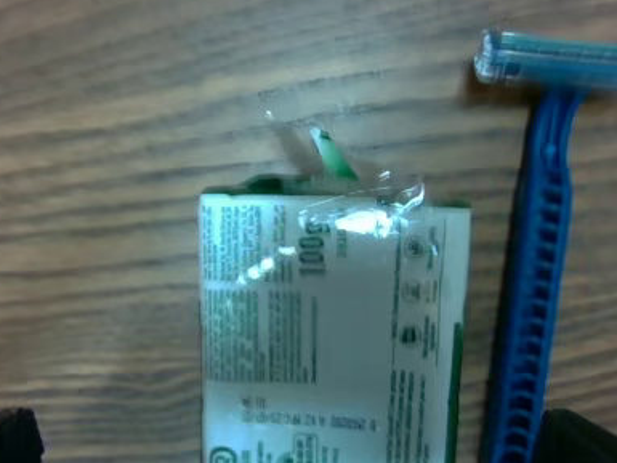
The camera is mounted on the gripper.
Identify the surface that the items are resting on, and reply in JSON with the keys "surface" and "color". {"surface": "wood-grain surface", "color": "brown"}
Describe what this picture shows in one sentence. A white and green package with printed text and clear plastic wrap lies beside a blue razor on a brown wood-grain surface, with dark gripper tips at the lower corners.
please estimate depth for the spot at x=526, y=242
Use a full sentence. Looking through the camera, the spot at x=526, y=242 is about 12.4 centimetres away.
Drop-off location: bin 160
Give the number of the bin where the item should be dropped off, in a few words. Bin 160
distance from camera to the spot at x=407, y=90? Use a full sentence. The range from the camera to the spot at x=407, y=90 is 13.4 centimetres.
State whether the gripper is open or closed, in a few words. The gripper is open.
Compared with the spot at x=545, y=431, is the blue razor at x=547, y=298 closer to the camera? No.
